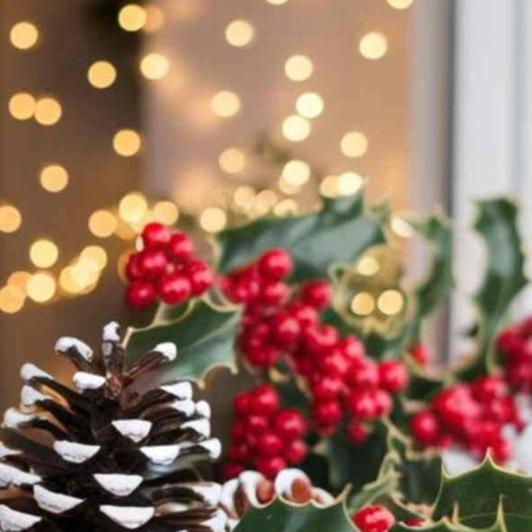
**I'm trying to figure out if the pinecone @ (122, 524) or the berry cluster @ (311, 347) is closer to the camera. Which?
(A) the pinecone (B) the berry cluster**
A

